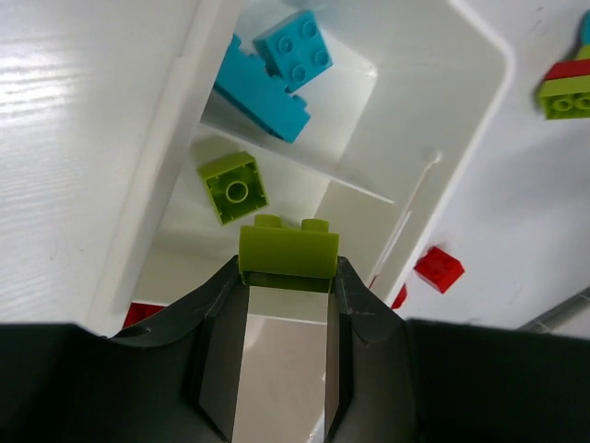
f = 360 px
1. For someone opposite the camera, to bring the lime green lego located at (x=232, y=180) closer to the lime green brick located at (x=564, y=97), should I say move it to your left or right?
left
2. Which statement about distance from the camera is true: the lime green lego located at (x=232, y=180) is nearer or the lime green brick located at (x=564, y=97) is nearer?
the lime green lego is nearer
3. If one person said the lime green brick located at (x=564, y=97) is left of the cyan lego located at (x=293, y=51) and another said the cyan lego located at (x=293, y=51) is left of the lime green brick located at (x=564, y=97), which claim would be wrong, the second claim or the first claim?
the first claim
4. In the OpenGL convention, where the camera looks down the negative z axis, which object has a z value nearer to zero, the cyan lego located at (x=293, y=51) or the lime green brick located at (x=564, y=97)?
the cyan lego
